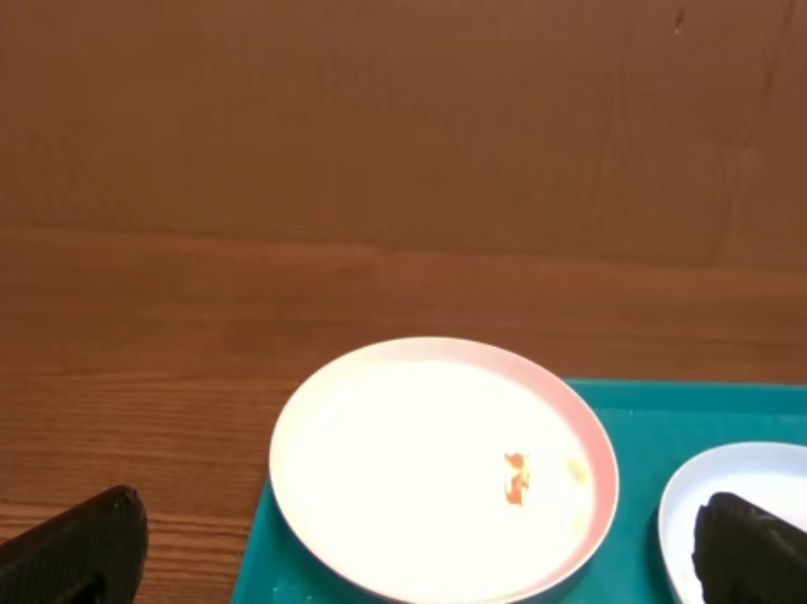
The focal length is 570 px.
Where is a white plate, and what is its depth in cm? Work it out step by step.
Position in the image: (445, 471)
Opposite edges: (270, 472), (617, 472)
Apparent size = 617 - 270 = 347 px
True size: about 18.3 cm
Distance = focal length * true size / apparent size = 570 * 18.3 / 347 = 30.1 cm
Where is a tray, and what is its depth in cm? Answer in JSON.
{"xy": [667, 421], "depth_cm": 38.3}
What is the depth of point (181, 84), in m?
0.546
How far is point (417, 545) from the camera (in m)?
0.282
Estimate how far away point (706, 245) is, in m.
0.618
